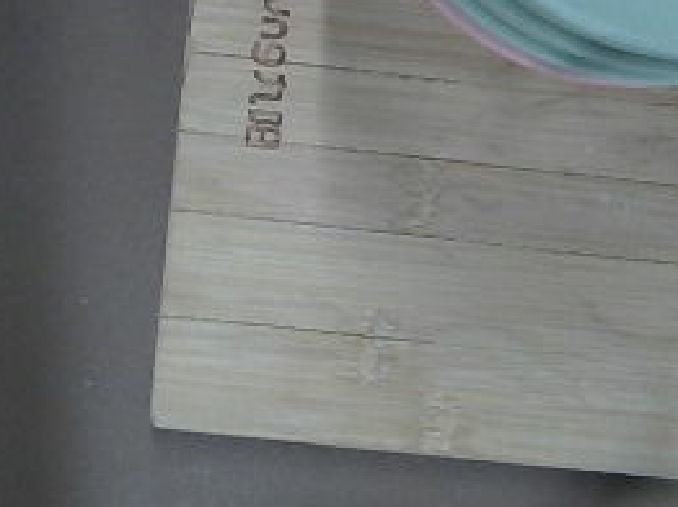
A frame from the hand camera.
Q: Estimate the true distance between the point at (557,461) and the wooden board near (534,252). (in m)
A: About 0.062 meters apart.
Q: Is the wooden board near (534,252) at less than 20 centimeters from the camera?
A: no
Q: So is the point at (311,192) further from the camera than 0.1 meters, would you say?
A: yes
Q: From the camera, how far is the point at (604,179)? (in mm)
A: I'd estimate 343 millimeters.
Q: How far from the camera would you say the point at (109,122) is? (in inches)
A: The camera is 13.6 inches from the point at (109,122).
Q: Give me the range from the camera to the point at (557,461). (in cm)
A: Roughly 35.4 centimeters from the viewpoint.
